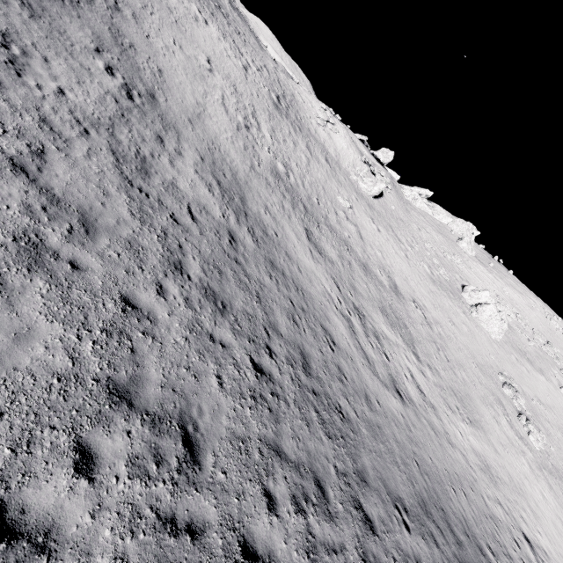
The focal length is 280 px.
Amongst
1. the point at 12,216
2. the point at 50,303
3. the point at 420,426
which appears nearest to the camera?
the point at 50,303

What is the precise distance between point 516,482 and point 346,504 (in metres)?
19.5

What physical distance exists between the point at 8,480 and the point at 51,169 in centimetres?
692

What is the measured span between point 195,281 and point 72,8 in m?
13.3

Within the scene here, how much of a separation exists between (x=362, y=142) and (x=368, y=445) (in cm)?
5878

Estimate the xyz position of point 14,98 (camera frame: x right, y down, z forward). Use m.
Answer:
(-7.17, -4.90, 7.56)

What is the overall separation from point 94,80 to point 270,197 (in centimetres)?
1020

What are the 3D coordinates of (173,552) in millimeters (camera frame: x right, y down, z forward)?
(-1788, 4489, 4672)

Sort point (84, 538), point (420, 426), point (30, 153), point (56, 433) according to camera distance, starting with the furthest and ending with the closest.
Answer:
point (420, 426) > point (30, 153) > point (56, 433) > point (84, 538)

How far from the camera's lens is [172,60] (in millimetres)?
16875

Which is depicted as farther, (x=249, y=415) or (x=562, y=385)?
(x=562, y=385)

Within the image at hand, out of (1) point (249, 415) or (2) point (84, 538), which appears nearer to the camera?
(2) point (84, 538)

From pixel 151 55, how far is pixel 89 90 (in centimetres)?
724

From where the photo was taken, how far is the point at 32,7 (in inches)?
394

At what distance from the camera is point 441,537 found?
34.8ft

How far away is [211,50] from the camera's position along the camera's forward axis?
23.0 metres

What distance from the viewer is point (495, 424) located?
22.2 metres

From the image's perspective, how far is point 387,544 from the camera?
8352mm

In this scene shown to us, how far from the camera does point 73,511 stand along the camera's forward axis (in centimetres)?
411

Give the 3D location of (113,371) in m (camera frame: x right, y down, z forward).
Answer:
(-3.35, 1.79, 5.59)

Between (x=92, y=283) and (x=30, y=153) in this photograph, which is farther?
(x=30, y=153)

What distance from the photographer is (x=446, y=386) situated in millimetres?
20875

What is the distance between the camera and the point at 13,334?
4.78 m
